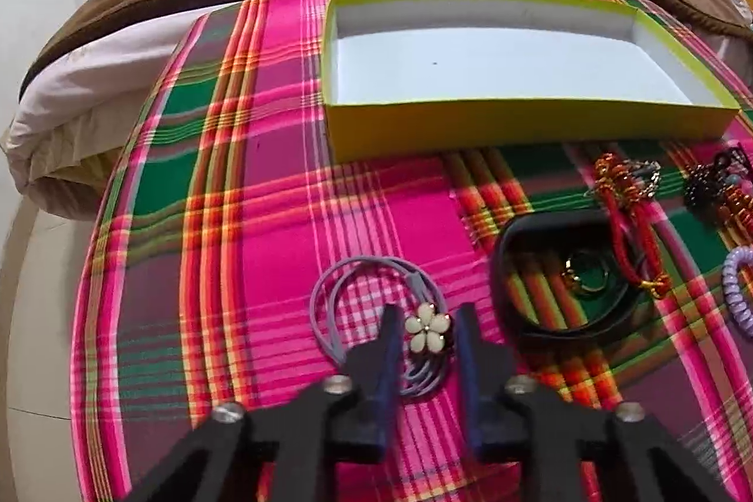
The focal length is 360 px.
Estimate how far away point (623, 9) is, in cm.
25.9
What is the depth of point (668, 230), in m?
0.16
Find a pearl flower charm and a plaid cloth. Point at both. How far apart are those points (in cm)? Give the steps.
Pearl flower charm: at (426, 327), depth ≈ 12.0 cm
Plaid cloth: at (227, 205), depth ≈ 15.1 cm
Offset across the image ≈ 10.3 cm
Depth offset = 15.1 − 12.0 = 3.1 cm
Distance = √(offset across the image² + depth offset²) = √(10.3² + 3.1²) = 10.8 cm
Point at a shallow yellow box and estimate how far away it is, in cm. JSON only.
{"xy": [423, 67], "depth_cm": 21.5}
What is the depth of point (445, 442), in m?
0.10
